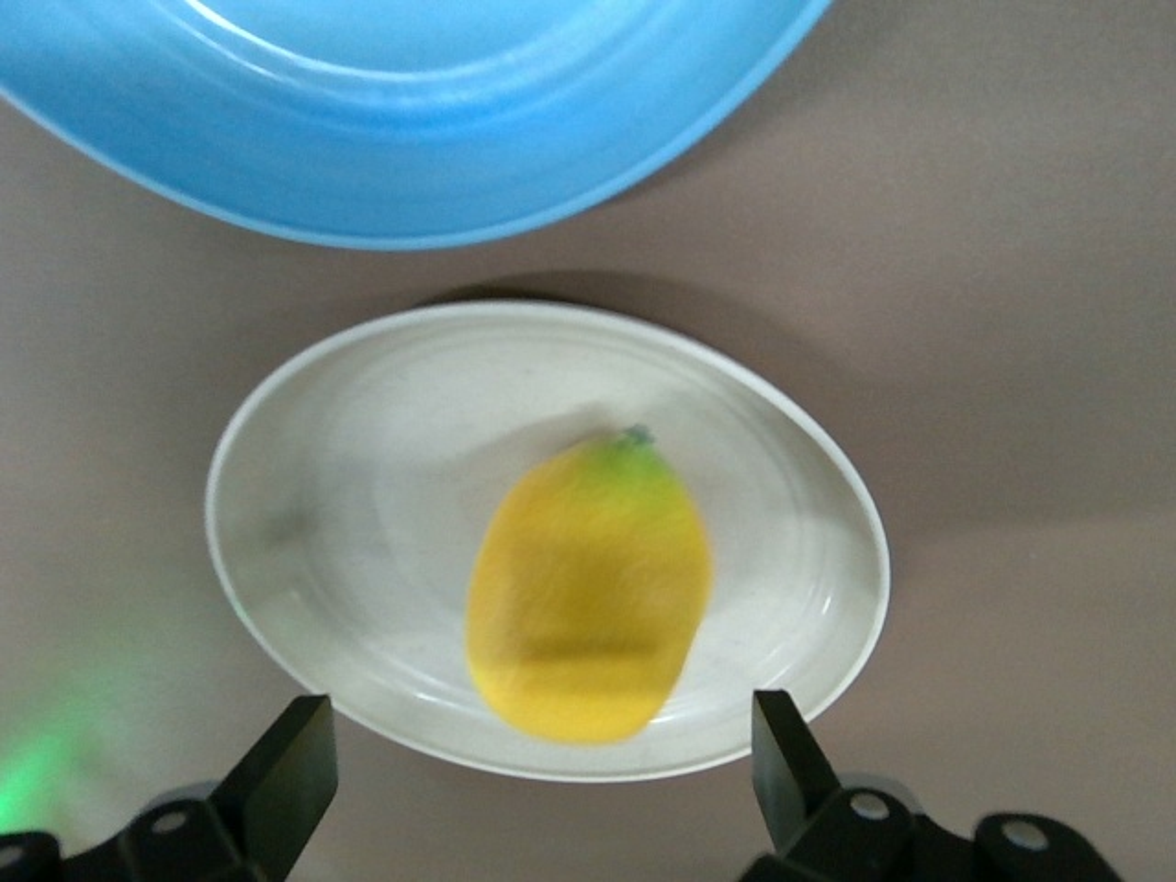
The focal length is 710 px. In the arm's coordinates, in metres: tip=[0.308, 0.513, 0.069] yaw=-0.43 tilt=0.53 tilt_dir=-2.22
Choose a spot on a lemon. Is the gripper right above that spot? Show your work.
Lemon: at (588, 596)
Going straight down, the gripper lands at: (553, 661)
Offset right in the image ≈ 0.007 m
Offset up in the image ≈ 0.014 m
Image right, in the arm's axes = (cos(yaw), sin(yaw)) = (cos(-0.43), sin(-0.43)) = (0.909, -0.417)
Image up, in the arm's axes = (-sin(yaw), cos(yaw)) = (0.417, 0.909)
Move = offset right · image right + offset up · image up = 0.007 · (0.909, -0.417) + 0.014 · (0.417, 0.909) = (0.012, 0.010) m
Goal = tip + move = (0.308, 0.513) + (0.012, 0.010) = (0.320, 0.523) m
Distance to move = √(0.012² + 0.010²) = 0.016 m
Lined up (within 0.02 m)? 0.016 < 0.02, so yes
